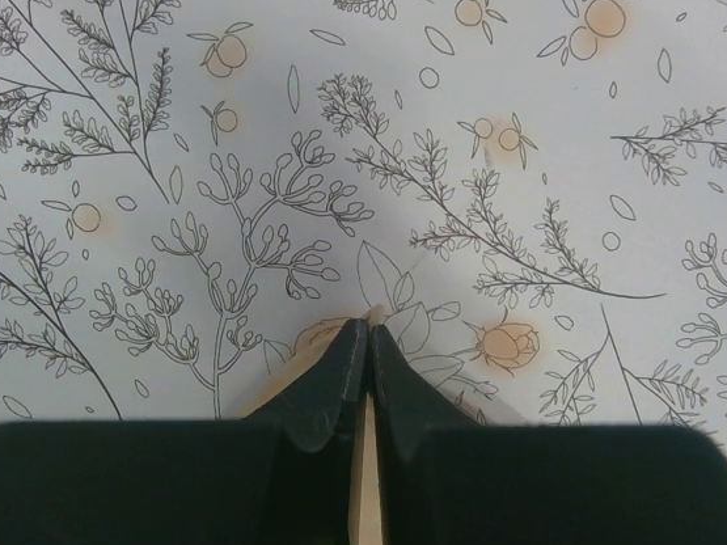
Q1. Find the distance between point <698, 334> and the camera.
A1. 173 mm

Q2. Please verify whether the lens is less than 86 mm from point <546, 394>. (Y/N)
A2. N

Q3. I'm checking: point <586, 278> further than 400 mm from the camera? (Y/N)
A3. N

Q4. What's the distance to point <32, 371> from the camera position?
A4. 172 mm

